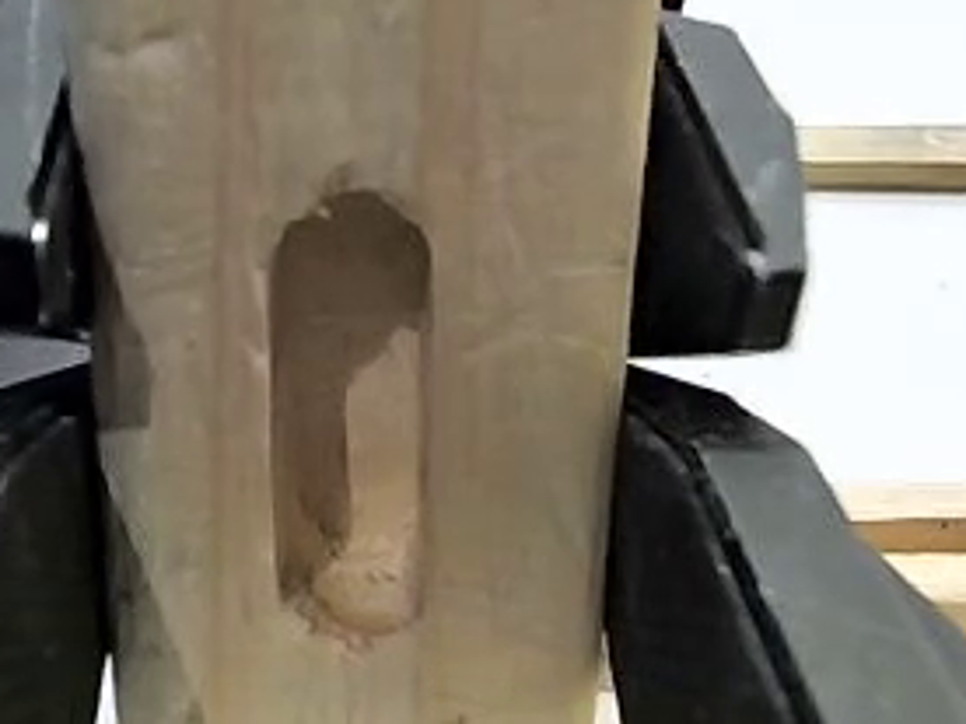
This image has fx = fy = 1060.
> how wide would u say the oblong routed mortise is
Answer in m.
Around 0.011 metres
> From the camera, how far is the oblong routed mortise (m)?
Around 0.080 metres
